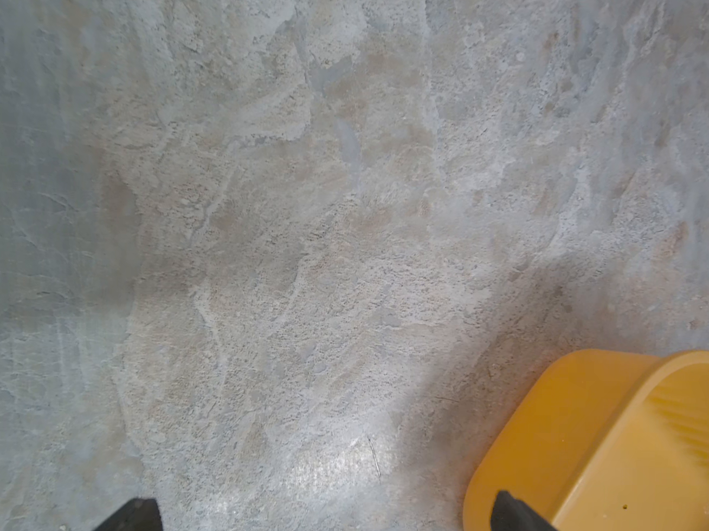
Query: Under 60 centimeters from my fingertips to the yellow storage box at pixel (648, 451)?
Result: yes
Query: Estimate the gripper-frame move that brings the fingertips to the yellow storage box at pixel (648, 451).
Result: right: 21.6 centimeters, down: 10.5 centimeters, forward: 11.5 centimeters
